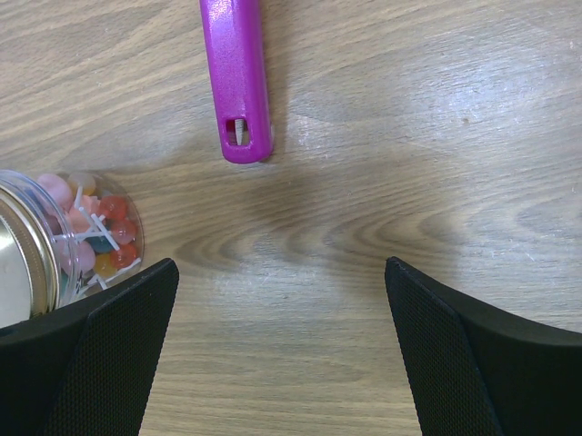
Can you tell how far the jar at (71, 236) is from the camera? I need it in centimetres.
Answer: Depth: 17.1 cm.
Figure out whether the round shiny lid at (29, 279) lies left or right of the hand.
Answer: For the round shiny lid at (29, 279), it's left.
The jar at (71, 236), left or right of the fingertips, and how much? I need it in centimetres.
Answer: 10.1 cm left or so.
